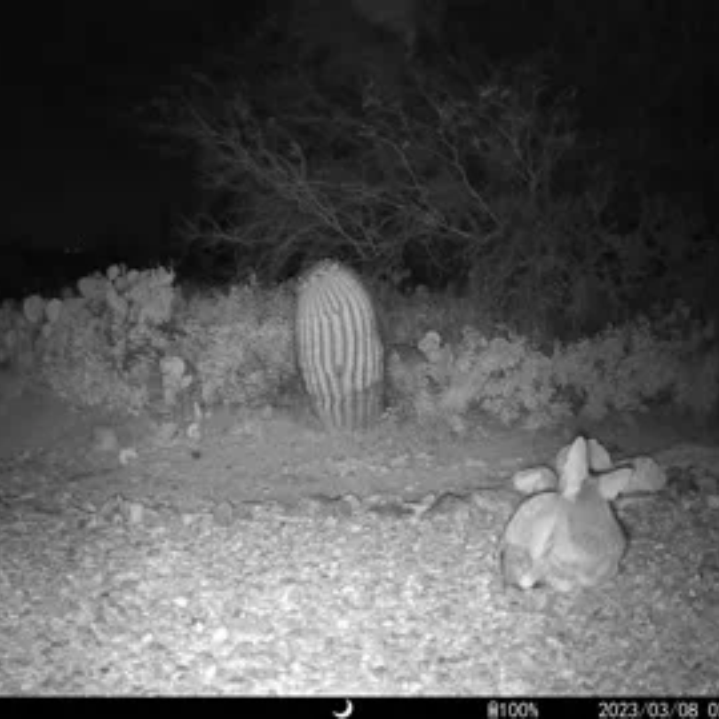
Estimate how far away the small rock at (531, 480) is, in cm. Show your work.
Opposite edges: (512, 484), (557, 476)
Physical size ≈ 25.3 cm
Size in pixels = √((557 - 512)² + (484 - 476)²) = 46 px
Focal length ≈ 1000 px
Distance from the camera = focal length · physical size / size in pixels = 1000 · 25.3 / 46 = 550.0 cm
